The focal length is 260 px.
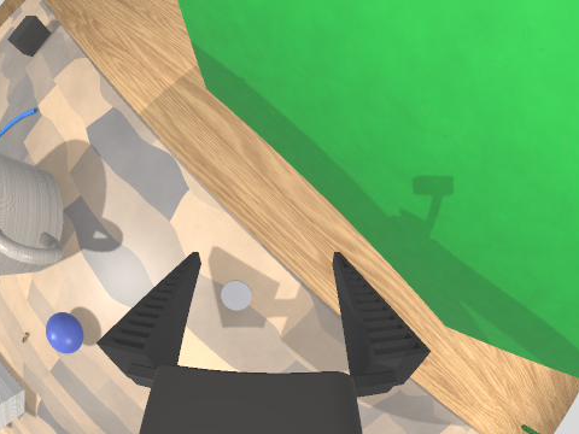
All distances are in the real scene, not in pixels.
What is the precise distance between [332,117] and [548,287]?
564 millimetres

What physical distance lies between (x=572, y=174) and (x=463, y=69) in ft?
0.588

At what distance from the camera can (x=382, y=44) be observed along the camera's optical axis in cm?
26.6

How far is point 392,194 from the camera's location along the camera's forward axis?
565 millimetres

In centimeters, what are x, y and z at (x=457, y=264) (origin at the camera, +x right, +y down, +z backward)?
(42.2, 11.9, -54.0)

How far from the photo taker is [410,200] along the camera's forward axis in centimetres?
52.1

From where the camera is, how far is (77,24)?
93.9 centimetres

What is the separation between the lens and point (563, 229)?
21.0cm

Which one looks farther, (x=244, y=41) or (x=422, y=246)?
(x=422, y=246)

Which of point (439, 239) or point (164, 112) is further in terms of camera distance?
point (164, 112)

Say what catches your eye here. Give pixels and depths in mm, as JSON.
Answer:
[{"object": "mug", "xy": [16, 215], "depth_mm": 96}, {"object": "coin", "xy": [235, 295], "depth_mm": 155}, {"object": "ball", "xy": [64, 333], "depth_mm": 115}]

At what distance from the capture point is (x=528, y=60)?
13.4cm

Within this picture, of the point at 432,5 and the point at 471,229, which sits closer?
the point at 432,5

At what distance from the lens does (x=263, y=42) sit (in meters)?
0.445

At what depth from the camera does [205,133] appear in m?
0.959

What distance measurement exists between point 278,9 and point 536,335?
36.88 inches

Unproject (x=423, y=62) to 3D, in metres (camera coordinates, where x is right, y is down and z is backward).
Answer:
(0.165, -0.188, -0.243)

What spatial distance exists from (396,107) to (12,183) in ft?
1.478
